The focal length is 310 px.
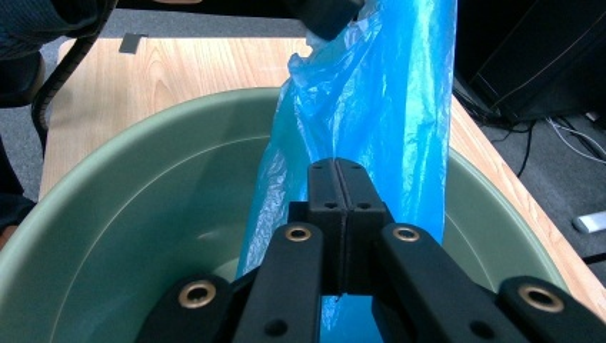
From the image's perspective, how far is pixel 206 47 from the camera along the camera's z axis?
0.486m

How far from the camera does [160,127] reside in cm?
14.1

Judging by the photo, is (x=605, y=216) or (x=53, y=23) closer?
(x=53, y=23)

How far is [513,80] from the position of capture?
131.7cm

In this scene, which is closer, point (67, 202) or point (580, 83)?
point (67, 202)

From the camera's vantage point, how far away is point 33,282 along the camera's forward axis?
0.341ft

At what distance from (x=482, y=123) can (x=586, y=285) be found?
1328 mm

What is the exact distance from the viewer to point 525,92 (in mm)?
1318

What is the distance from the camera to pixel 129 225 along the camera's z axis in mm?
151

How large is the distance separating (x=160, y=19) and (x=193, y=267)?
4.788 ft

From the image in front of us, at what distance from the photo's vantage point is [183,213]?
18.7cm

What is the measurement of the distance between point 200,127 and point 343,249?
0.108 meters

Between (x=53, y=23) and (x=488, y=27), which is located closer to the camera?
(x=53, y=23)

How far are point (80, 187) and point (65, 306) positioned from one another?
4.8 cm

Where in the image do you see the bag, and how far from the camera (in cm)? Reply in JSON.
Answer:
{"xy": [386, 93], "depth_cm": 13.2}

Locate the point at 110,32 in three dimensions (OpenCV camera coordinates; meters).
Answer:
(-0.777, -0.563, 1.249)

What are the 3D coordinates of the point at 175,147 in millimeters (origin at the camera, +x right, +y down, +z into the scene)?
(-63, -11, 154)

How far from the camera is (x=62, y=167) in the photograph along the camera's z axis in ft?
1.065
